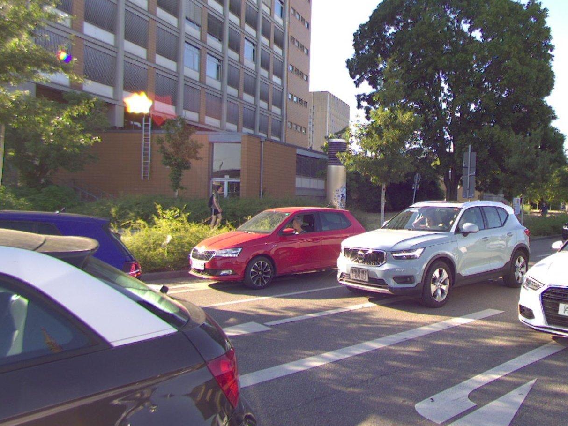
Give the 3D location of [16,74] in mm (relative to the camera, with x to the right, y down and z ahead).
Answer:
(-5039, -2542, 9449)

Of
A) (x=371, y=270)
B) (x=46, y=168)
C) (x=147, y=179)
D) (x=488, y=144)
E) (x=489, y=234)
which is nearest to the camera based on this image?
(x=371, y=270)

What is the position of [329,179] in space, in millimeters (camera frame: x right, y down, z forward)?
(2240, -1573, 22426)

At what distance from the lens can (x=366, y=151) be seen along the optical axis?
15597 millimetres

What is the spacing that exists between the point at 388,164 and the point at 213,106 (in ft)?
107

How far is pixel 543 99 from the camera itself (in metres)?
30.4

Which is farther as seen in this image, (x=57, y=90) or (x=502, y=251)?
(x=57, y=90)

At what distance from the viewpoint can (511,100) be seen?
100 feet

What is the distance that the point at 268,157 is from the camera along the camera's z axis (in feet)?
97.6

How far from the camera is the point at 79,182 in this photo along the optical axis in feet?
103

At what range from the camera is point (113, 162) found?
30.6 m

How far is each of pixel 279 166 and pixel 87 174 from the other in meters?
12.1

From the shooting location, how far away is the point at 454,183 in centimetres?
3619

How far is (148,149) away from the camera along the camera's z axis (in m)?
29.5

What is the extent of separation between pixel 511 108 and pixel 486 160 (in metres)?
3.92

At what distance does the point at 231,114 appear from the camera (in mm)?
48532

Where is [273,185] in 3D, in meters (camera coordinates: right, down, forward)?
(-0.58, -1.72, 30.46)

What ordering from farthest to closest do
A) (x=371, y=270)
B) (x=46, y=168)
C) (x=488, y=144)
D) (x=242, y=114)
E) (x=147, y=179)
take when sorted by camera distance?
(x=242, y=114) → (x=488, y=144) → (x=147, y=179) → (x=46, y=168) → (x=371, y=270)

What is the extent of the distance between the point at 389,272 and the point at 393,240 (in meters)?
0.49

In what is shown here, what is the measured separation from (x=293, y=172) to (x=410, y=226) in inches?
997

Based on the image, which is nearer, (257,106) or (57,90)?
(57,90)

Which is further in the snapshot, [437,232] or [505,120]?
[505,120]

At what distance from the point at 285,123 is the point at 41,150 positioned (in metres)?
37.8
